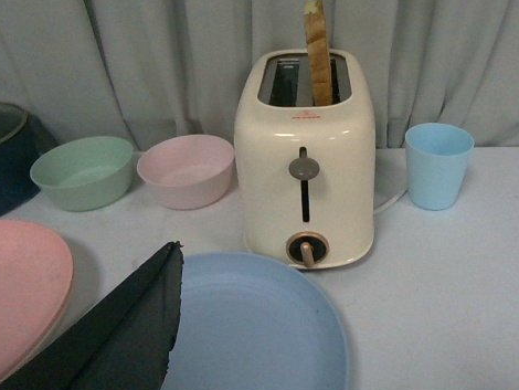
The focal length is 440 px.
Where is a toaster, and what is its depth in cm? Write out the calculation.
Position in the image: (268, 162)
Endpoints: (236, 158), (374, 158)
Span in the image = 374 - 236 = 138 px
Physical span ≈ 12.2 cm
Depth = focal length · physical span / span in the image = 440 · 12.2 / 138 = 38.9 cm
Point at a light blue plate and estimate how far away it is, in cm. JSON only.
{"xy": [246, 334], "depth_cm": 37.5}
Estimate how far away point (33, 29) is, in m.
0.515
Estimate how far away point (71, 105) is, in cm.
57.6
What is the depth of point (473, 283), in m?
0.423
